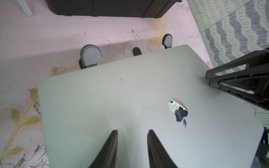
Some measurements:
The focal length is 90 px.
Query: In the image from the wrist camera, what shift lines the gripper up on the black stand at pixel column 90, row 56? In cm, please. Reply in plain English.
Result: Go 6.1 cm left and 5.6 cm up.
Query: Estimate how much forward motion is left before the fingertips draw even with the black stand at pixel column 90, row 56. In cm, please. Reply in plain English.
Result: The black stand at pixel column 90, row 56: 7.6 cm.
